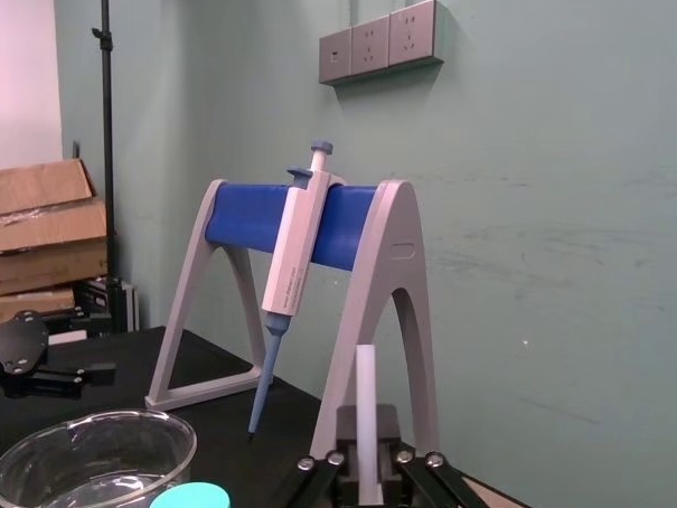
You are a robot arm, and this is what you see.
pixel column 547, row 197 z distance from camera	61 cm
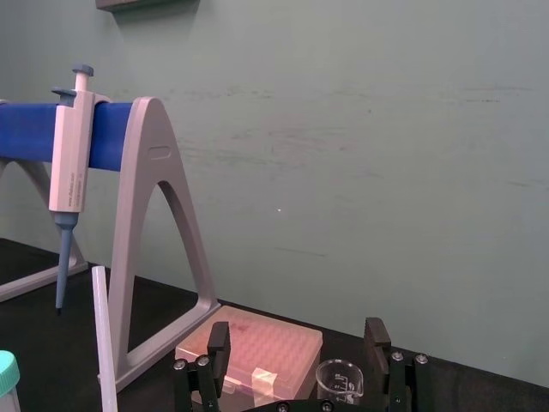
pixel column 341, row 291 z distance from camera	71 cm
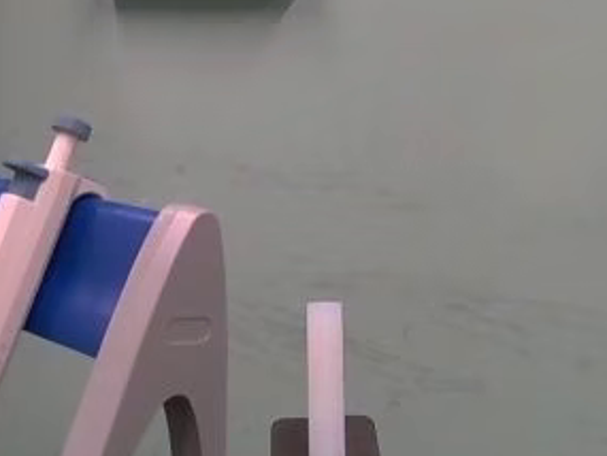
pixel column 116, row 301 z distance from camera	37 cm
